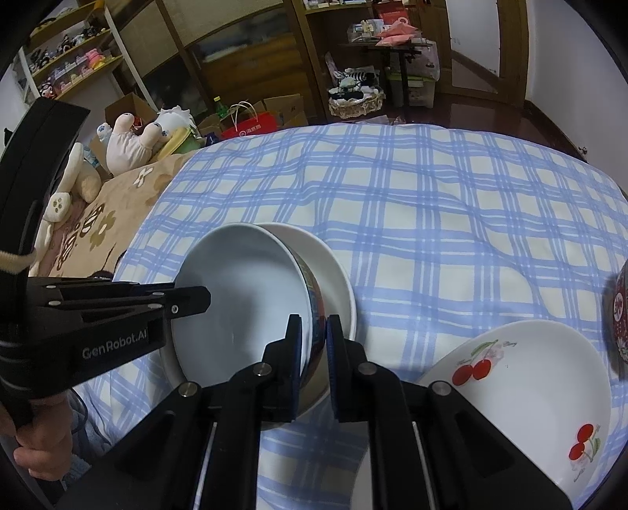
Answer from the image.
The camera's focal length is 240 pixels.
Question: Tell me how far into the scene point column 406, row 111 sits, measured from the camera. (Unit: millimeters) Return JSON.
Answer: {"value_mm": 1031}

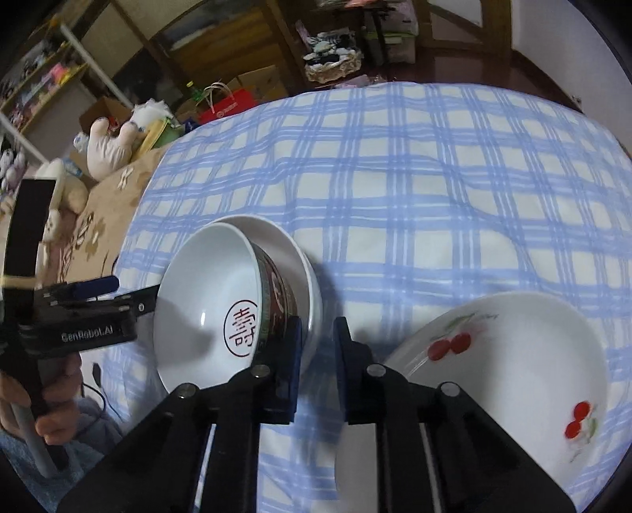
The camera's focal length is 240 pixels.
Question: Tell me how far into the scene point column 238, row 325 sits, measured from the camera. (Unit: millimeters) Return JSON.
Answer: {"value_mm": 163}

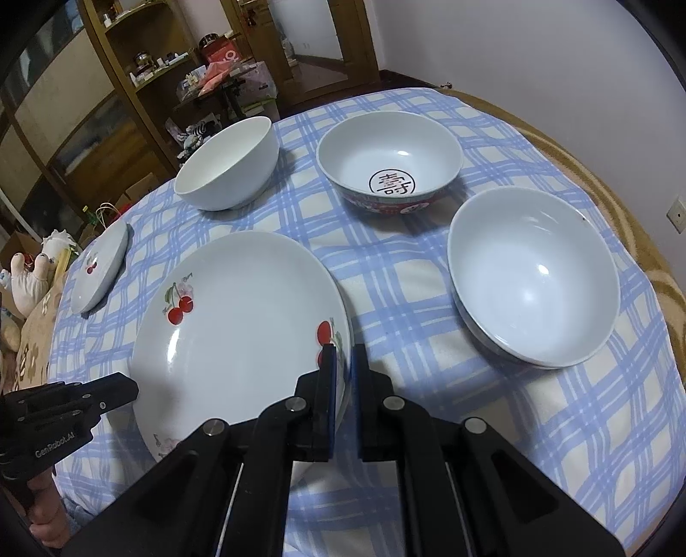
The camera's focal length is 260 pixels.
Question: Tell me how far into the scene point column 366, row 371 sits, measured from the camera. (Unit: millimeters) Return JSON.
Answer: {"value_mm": 97}

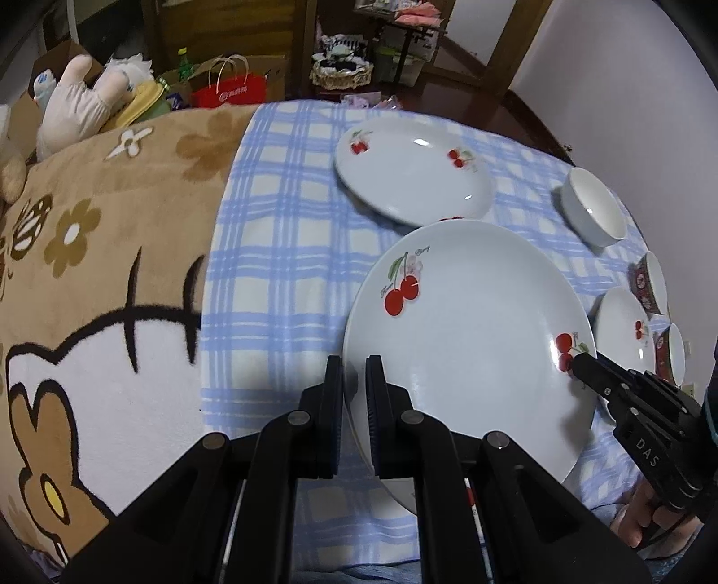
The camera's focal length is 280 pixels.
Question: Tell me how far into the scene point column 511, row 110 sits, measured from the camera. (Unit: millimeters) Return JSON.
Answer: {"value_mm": 1518}

